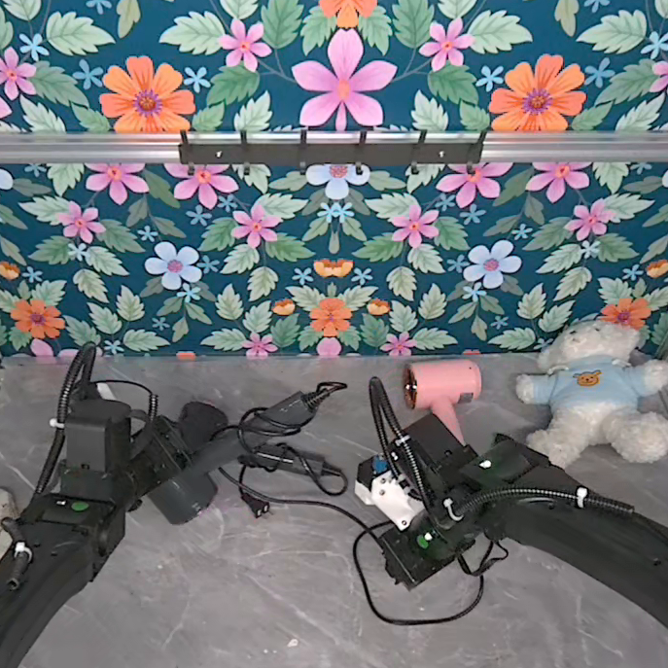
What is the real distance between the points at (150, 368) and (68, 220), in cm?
27.9
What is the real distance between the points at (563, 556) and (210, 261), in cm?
72.9
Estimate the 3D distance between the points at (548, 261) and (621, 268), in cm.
11.6
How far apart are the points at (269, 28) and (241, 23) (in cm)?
3.4
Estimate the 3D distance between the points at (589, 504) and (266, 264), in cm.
69.5
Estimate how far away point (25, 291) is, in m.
1.149
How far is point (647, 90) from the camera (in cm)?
91.2
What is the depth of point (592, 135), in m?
0.947
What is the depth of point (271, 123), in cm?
94.5
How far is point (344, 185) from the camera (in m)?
1.012
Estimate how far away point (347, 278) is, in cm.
114.3
